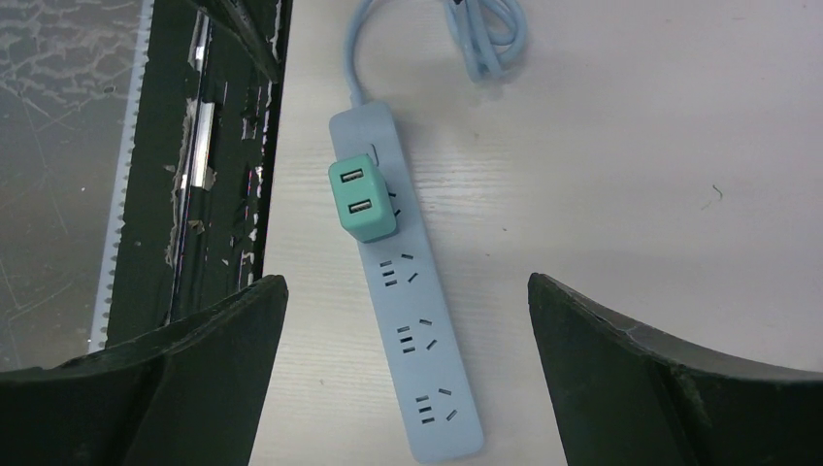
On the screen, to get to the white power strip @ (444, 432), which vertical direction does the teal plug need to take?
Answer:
down
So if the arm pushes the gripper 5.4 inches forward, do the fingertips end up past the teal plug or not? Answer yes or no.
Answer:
yes
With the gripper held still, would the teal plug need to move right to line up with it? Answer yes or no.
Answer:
yes
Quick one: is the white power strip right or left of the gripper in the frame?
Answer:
right
